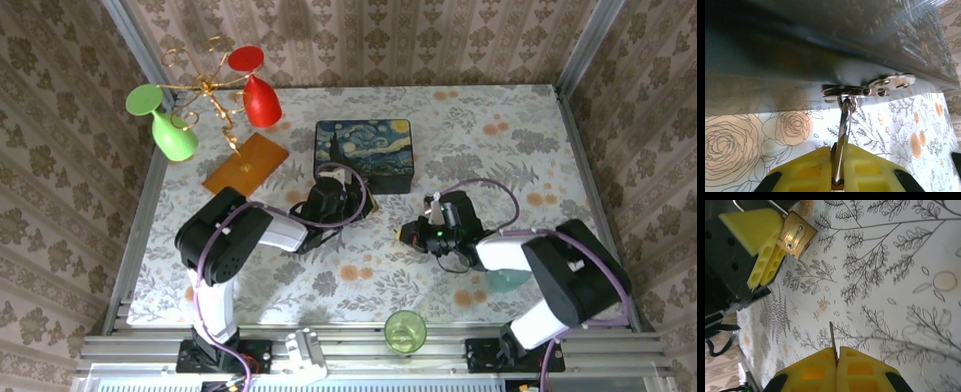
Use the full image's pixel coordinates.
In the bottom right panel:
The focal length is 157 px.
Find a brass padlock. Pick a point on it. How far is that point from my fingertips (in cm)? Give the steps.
Where the fingertips would meet: at (835, 355), depth ~ 9.3 cm
Brass padlock: at (796, 236), depth ~ 12.6 cm
Forward = object depth - fingertip depth = 12.6 - 9.3 = 3.3 cm
Right of the fingertips ~ -3.2 cm
Down from the fingertips ~ -8.4 cm
Distance = sqrt(forward**2 + right**2 + down**2) = sqrt(3.3**2 + (-3.2)**2 + (-8.4)**2) = 9.6 cm
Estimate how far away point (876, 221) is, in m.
0.09
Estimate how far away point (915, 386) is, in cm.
8.2
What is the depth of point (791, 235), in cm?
12.6
